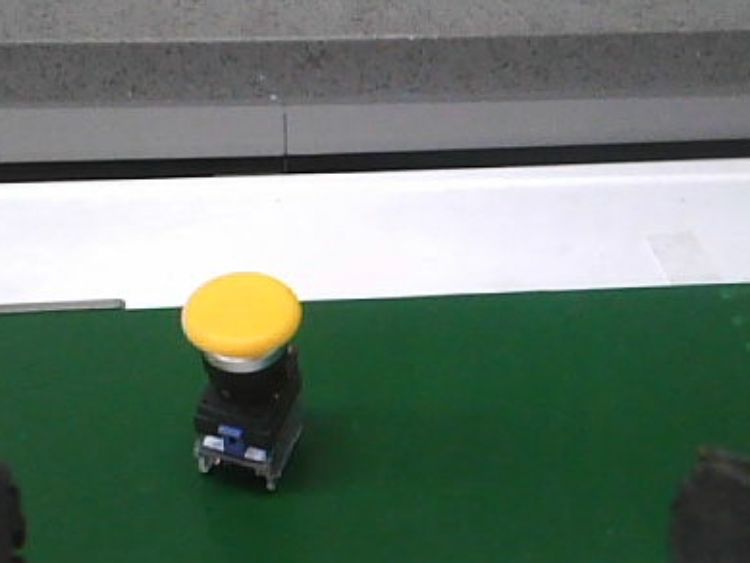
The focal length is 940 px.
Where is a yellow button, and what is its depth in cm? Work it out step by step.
Pixel: (243, 315)
Edge pixels: (182, 315), (301, 315)
Size in pixels = 301 - 182 = 119 px
Real size ~ 3.8 cm
Distance from the camera = focal length * real size / size in pixels = 940 * 3.8 / 119 = 30.0 cm
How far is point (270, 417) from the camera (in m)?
0.32
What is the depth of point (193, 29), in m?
0.54
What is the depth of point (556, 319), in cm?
40.7
